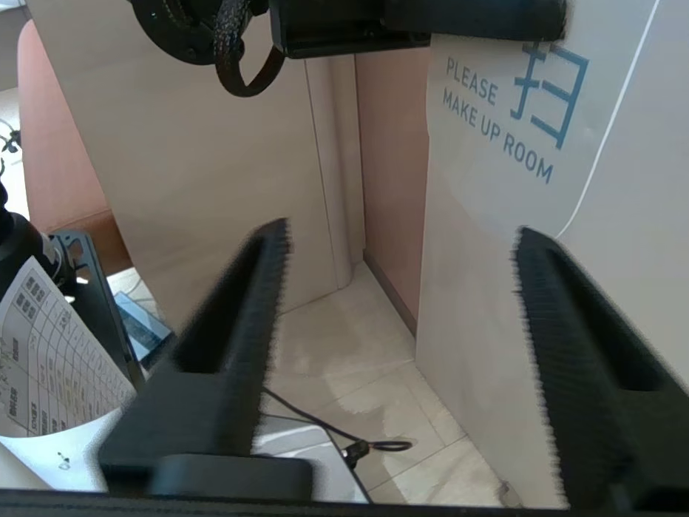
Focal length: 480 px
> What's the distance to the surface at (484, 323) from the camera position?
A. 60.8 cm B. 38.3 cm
A
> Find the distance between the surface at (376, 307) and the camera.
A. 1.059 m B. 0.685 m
A
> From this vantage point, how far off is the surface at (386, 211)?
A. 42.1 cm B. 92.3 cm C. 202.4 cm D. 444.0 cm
B
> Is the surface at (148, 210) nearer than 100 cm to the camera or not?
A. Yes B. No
A
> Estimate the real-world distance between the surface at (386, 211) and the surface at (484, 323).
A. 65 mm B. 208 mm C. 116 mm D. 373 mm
D
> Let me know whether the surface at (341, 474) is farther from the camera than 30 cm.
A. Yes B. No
A
